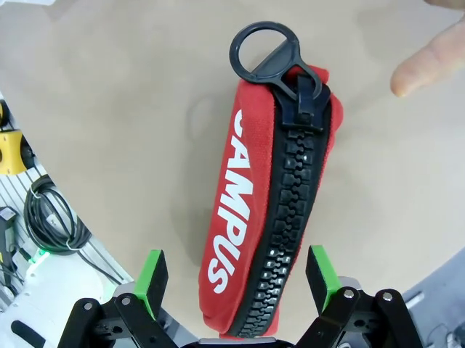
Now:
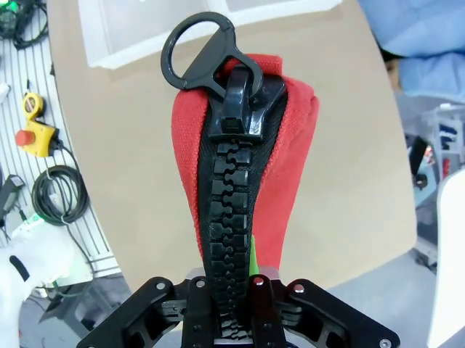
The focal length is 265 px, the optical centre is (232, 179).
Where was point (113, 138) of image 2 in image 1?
[76, 104]
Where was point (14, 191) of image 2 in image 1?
[9, 227]
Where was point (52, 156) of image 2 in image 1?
[33, 166]
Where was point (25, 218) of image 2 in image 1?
[28, 257]
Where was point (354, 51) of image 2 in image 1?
out of view
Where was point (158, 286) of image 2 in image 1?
on the gripper
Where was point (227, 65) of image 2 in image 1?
on the gripper
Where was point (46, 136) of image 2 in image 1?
[14, 145]
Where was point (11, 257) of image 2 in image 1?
[14, 324]
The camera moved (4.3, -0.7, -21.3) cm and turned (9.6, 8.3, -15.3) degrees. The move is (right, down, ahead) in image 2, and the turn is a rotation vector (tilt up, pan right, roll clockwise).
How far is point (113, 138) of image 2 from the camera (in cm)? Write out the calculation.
Match in image 1: (76, 104)
Lens distortion: too large to triangulate
Depth: about 41.9 cm
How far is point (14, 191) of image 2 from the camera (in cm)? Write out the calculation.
Match in image 1: (9, 227)
Lens distortion: too large to triangulate
Depth: about 52.8 cm
